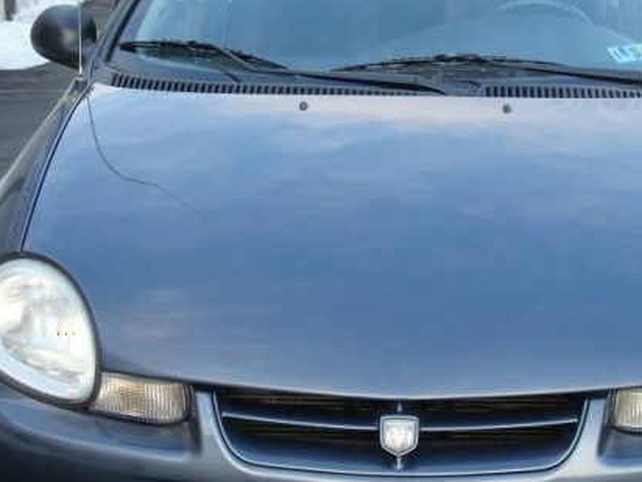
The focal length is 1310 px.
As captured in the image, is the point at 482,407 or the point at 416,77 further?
the point at 416,77

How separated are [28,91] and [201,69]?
230 inches

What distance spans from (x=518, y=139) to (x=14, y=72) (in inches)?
291

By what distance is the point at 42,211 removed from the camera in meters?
2.68

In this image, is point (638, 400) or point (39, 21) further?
point (39, 21)

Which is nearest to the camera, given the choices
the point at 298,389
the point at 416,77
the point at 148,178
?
the point at 298,389

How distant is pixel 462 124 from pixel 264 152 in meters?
0.48

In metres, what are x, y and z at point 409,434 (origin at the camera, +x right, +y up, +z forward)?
(0.15, -0.33, 2.22)

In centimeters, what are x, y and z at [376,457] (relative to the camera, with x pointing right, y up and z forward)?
(9, -37, 223)

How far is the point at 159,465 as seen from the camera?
2.26m

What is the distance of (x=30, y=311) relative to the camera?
8.11 ft

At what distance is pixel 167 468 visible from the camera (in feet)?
7.39

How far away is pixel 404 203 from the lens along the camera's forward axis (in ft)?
8.67

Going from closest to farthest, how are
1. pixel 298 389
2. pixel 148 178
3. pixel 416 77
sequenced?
pixel 298 389
pixel 148 178
pixel 416 77

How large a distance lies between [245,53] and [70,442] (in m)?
1.42

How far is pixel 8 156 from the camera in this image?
7016mm

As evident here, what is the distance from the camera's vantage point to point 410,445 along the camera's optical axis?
7.28ft

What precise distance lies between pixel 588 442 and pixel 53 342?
38.7 inches

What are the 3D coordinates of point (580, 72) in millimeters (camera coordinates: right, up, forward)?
(663, 430, 3322)

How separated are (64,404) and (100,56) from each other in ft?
4.70

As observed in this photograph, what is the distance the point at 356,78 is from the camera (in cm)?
328

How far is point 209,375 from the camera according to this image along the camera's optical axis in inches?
89.5
